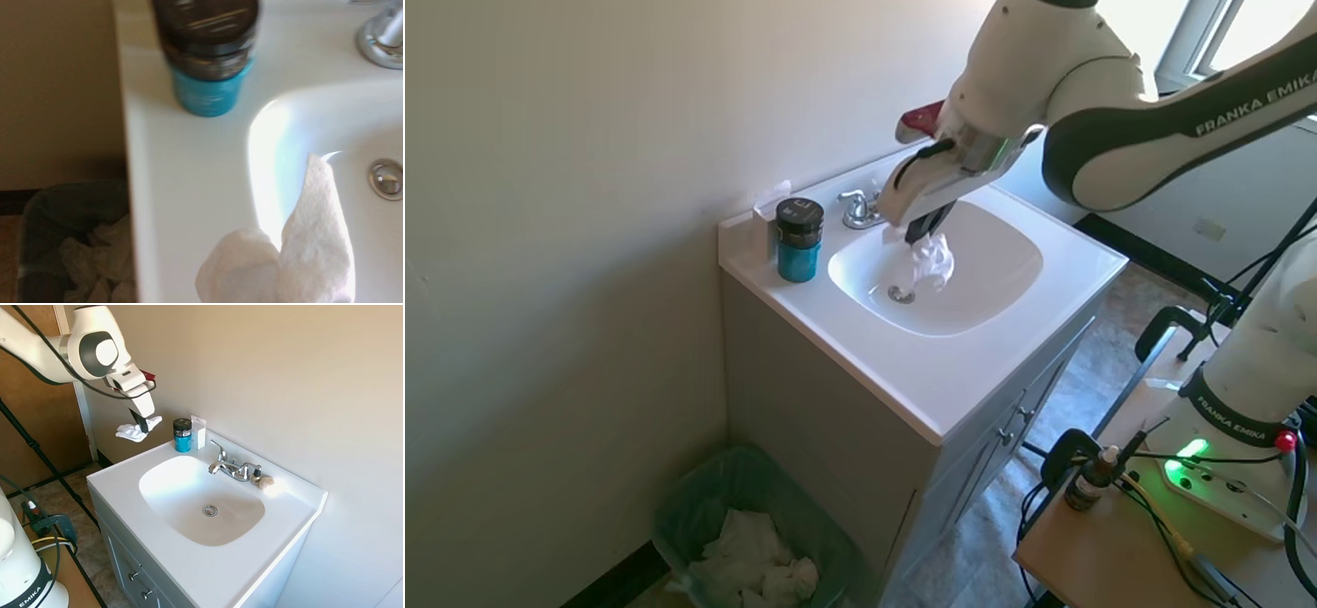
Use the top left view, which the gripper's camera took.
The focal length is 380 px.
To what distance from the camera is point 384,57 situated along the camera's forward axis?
394mm

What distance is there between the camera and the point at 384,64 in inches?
15.49

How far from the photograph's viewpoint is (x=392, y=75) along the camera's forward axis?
0.40 m
